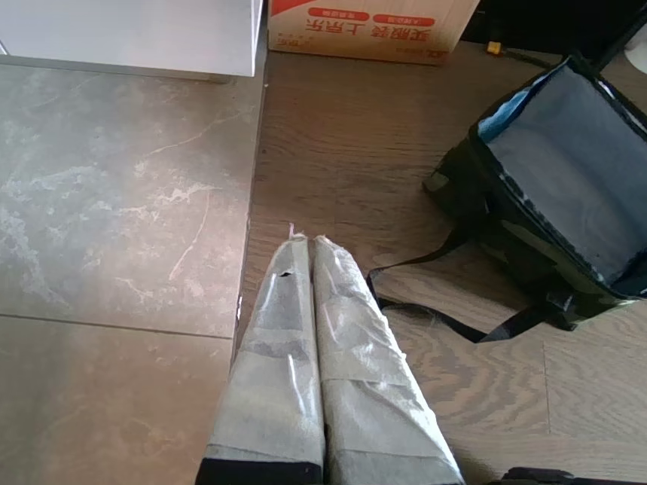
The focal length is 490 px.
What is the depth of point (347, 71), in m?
0.847
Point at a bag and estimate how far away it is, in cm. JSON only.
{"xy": [565, 185], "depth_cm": 76.0}
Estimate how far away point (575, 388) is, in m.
0.685
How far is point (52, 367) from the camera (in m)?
0.674
